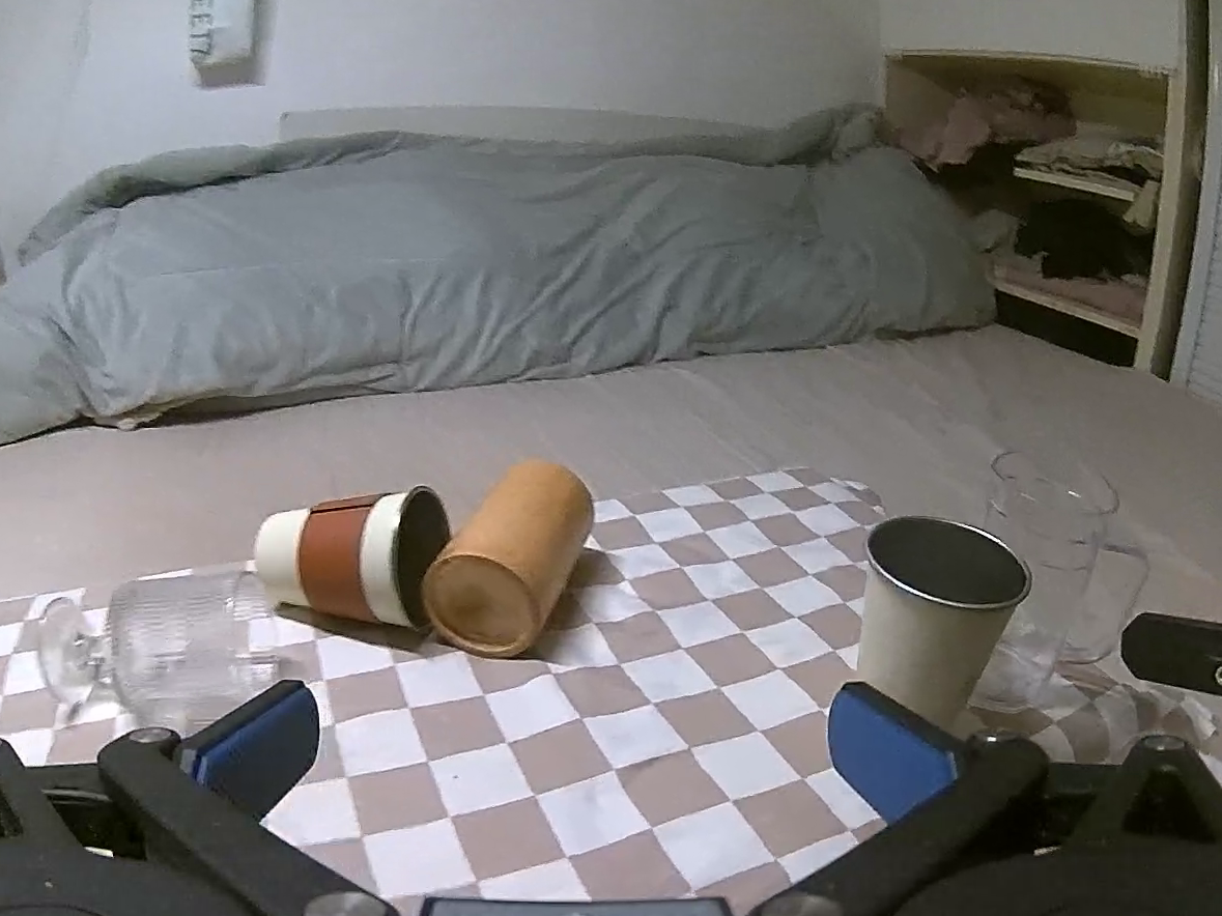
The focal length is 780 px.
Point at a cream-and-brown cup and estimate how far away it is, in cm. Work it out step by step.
Pixel: (353, 557)
Opposite edges: (341, 617), (358, 497)
Span in pixels = sqrt((358 - 341)**2 + (617 - 497)**2) = 121 px
Real span ~ 6.8 cm
Distance from the camera = focal length * real span / span in pixels = 780 * 6.8 / 121 = 43.8 cm
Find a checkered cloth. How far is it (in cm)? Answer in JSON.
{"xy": [653, 754], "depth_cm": 35.4}
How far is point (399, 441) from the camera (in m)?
0.886
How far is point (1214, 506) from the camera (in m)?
0.726
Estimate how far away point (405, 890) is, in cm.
27.7
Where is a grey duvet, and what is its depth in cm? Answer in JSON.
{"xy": [365, 263], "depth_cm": 102.2}
